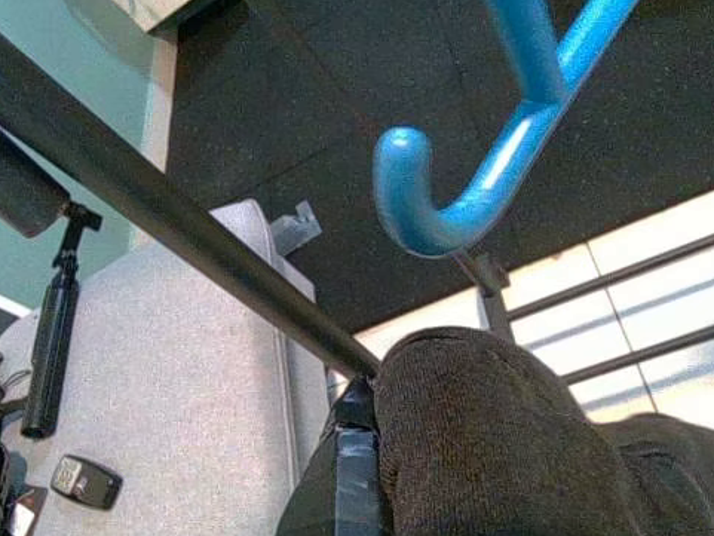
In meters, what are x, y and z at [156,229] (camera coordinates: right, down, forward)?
(-0.063, -0.012, 0.185)

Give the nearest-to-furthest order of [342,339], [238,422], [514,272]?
[342,339] → [238,422] → [514,272]

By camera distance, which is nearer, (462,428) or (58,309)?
(462,428)

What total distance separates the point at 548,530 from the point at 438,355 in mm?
30

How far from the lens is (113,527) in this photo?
0.608 meters

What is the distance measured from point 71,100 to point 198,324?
1.849 ft

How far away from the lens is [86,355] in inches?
30.38

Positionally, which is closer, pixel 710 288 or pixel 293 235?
pixel 710 288

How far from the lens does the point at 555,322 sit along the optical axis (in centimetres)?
80.8

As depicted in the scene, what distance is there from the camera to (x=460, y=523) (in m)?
0.063

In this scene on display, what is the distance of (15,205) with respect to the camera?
0.166 meters

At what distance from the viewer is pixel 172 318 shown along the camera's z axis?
2.381 ft

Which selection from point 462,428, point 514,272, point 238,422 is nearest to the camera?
point 462,428

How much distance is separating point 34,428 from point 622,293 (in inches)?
29.83

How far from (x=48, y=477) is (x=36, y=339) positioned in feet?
0.629

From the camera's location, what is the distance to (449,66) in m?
1.175

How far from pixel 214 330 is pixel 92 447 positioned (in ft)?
0.656

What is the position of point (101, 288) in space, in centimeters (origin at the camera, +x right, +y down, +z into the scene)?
(-35.8, 2.9, 82.6)

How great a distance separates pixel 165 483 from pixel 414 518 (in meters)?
0.609

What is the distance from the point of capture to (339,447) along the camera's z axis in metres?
0.077

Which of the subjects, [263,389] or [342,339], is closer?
[342,339]

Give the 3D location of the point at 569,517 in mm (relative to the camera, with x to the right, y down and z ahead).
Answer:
(24, 29, 67)

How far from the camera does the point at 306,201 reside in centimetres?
119.0
